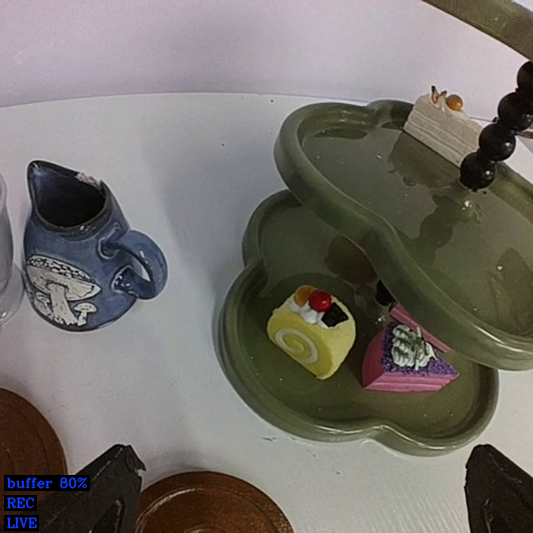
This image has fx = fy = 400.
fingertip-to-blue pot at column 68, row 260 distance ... 19.2 cm
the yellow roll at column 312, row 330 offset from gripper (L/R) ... right by 0.4 cm
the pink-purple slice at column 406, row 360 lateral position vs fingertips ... right by 7.4 cm
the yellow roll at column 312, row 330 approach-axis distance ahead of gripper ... 15.3 cm
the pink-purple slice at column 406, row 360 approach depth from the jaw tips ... 16.1 cm
